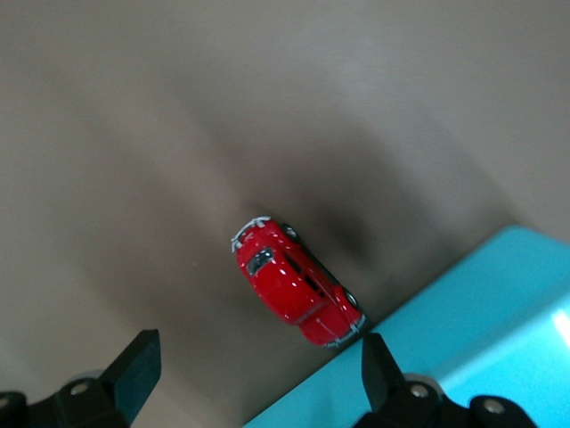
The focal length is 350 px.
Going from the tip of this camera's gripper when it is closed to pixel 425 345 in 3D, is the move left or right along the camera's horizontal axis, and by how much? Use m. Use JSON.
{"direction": "right", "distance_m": 0.092}

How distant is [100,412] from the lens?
0.095 metres

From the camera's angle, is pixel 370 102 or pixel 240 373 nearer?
pixel 370 102

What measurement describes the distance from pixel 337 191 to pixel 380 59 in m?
0.091

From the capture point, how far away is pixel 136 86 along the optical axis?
0.822ft

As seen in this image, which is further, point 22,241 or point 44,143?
point 22,241

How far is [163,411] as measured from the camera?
12.88 inches

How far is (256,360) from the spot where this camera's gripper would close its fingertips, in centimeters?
14.8

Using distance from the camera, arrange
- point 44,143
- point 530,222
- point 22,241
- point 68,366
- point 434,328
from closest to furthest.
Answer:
point 434,328 < point 530,222 < point 44,143 < point 22,241 < point 68,366

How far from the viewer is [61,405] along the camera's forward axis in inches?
3.88

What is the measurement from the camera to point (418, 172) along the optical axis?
0.236 m

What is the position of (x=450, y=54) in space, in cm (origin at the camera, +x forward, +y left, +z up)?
(21.5, -10.3, 10.1)

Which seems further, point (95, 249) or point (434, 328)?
point (95, 249)

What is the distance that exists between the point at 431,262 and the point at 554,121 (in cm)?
11.9

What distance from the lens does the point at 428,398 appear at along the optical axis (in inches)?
3.95

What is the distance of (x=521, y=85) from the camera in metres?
0.213

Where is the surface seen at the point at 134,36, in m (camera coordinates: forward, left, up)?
(0.241, 0.108, 0.127)

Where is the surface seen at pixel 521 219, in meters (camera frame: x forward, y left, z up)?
(0.234, -0.161, -0.003)

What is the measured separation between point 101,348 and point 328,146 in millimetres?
276

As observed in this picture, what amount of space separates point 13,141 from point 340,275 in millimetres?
284

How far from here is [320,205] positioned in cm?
25.3

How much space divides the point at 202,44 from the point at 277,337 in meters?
0.231

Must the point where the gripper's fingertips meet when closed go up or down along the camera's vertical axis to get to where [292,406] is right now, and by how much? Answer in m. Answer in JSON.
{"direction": "down", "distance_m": 0.091}

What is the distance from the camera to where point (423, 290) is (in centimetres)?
25.7

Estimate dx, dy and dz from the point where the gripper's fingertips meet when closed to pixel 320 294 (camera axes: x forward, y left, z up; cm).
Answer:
(6.3, -3.2, 0.8)

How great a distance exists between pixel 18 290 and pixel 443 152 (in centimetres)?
38.1

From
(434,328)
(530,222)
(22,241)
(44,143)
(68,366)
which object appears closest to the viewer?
(434,328)
